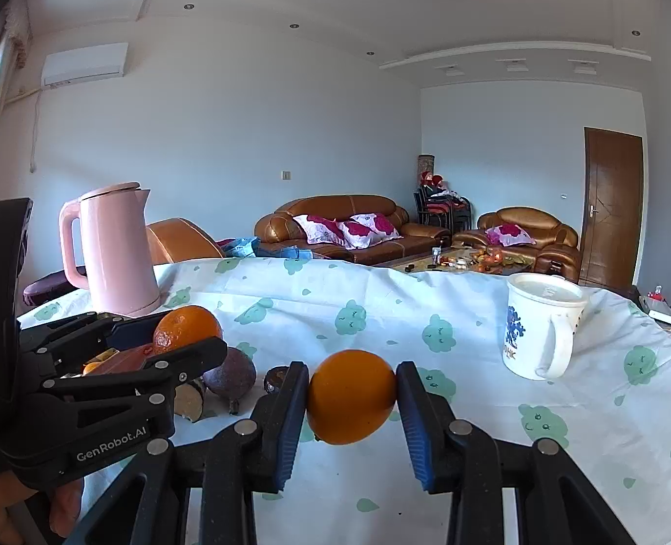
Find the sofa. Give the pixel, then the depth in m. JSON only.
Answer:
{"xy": [336, 207], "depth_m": 3.188}

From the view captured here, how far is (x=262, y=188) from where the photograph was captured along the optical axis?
112.73 inches

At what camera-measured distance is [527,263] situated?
2.155 m

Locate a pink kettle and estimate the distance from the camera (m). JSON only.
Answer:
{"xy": [117, 249], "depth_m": 0.403}

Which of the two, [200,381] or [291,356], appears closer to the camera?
[200,381]

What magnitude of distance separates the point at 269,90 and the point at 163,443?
3315 millimetres

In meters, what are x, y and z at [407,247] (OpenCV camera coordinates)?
(0.709, -0.254, 2.923)

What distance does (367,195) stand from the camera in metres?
3.827

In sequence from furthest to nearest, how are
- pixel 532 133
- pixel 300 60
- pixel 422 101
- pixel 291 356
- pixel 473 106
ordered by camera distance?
pixel 422 101 → pixel 473 106 → pixel 532 133 → pixel 300 60 → pixel 291 356

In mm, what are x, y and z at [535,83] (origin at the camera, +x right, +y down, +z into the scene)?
(2738, -2730, 2873)

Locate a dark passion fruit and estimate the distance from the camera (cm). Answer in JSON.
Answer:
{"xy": [230, 376], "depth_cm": 23.6}

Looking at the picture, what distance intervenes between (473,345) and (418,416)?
301 mm

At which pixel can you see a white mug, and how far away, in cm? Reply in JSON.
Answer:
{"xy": [539, 327], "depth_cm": 23.9}

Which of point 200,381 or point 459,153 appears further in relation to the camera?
point 459,153

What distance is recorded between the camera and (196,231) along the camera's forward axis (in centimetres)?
145.2

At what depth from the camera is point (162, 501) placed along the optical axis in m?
0.043

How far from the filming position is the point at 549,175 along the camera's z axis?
3.101 m

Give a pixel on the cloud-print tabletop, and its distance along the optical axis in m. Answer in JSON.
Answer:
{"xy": [580, 395], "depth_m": 0.209}

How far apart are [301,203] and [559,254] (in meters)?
2.767

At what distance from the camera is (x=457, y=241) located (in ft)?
10.883

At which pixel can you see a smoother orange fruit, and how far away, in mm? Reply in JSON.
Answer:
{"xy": [352, 397], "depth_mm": 101}

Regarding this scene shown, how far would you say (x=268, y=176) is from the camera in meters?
2.885

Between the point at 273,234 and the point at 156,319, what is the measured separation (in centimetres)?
253.9
